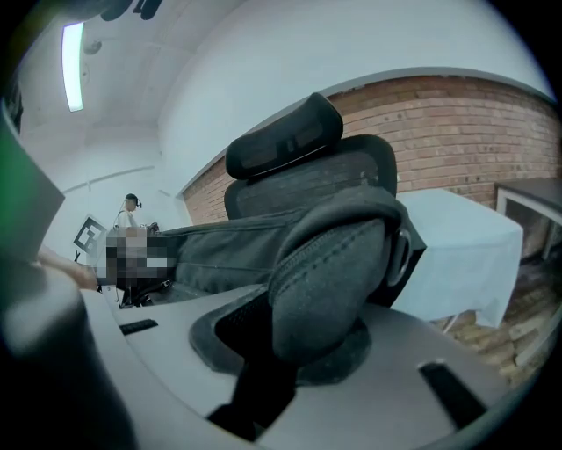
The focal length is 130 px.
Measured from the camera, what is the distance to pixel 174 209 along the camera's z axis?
1.987 metres

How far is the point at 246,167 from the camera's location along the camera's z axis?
14.89 inches

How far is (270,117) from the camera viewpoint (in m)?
0.715

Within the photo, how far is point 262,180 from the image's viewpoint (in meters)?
0.382

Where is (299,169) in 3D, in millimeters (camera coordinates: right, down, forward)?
(41, -134, 318)

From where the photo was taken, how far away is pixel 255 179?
0.396 m

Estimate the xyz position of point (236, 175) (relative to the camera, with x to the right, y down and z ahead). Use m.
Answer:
(-0.146, -0.150, 0.396)

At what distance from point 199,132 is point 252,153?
1.268 meters

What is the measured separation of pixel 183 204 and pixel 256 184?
2458mm

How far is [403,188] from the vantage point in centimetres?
58.7

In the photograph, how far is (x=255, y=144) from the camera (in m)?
0.346

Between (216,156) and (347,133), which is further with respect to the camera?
(216,156)

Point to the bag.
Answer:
(339,264)

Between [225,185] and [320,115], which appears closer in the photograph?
[320,115]

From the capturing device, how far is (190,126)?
43.89 inches

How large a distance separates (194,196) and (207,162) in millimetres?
911

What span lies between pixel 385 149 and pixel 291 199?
243 millimetres

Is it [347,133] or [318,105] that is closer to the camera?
[318,105]
